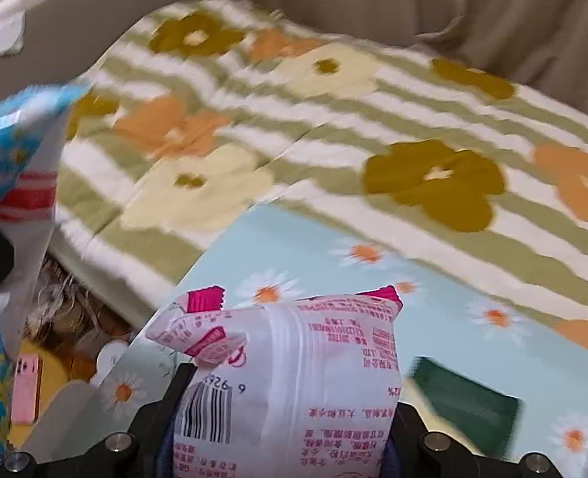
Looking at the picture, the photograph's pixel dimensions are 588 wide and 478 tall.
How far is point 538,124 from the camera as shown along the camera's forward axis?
0.749 m

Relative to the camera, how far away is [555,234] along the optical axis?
541 mm

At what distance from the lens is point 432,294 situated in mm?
280

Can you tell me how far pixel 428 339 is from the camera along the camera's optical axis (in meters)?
0.252

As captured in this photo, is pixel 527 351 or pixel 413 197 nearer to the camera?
pixel 527 351

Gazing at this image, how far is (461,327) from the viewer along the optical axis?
257mm

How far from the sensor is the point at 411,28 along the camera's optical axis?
1089mm

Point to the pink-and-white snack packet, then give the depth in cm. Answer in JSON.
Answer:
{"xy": [291, 380], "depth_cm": 7.4}

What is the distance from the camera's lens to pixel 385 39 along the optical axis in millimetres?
1186

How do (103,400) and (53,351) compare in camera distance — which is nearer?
(103,400)

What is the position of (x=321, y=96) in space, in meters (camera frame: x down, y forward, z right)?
(-0.352, 0.835, 0.069)

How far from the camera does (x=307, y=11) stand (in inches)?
50.27

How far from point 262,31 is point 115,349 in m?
1.146

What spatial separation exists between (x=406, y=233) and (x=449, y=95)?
0.534 m

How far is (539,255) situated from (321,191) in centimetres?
40.0

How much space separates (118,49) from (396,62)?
2.787 feet

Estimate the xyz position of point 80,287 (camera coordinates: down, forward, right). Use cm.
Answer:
(13.3, 95.9, -66.0)

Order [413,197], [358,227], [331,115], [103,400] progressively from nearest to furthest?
[103,400] < [358,227] < [413,197] < [331,115]
